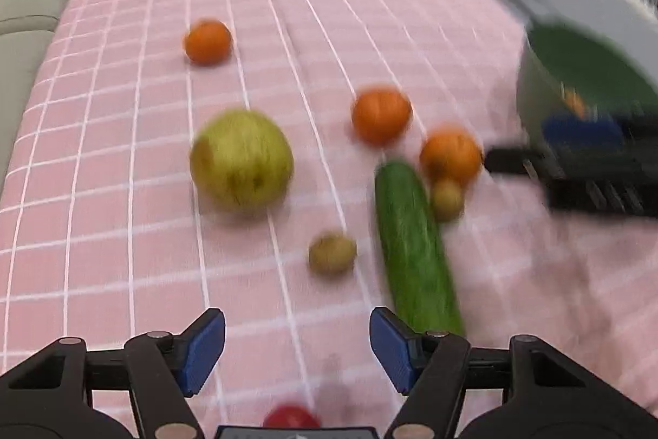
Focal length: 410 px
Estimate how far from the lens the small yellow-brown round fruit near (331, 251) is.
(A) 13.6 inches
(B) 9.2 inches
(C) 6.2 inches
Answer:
B
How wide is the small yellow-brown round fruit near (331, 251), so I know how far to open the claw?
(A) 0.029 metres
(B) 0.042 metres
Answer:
A
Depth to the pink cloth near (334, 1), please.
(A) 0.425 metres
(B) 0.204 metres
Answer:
A
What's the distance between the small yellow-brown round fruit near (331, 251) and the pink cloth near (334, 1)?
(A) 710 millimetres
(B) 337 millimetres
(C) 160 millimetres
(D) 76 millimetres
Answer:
B
